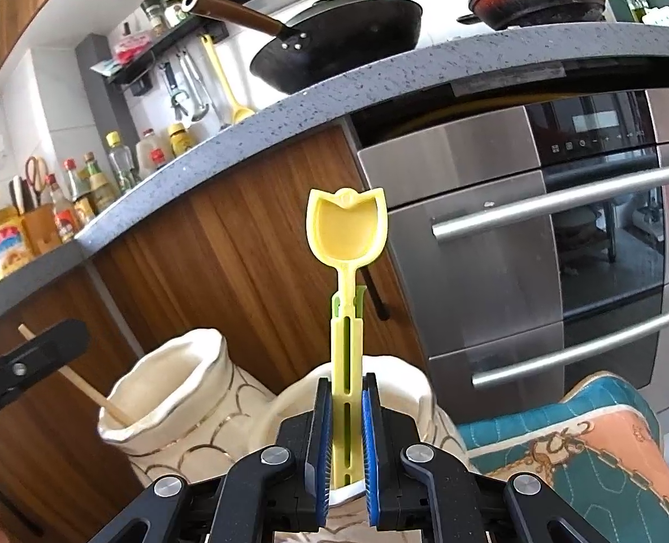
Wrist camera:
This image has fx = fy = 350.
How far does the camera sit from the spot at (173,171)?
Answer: 38.3 centimetres
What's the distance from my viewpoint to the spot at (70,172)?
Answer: 66.1 centimetres
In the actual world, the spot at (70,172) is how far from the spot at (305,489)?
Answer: 93.6 centimetres
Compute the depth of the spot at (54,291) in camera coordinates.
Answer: 41.7 centimetres
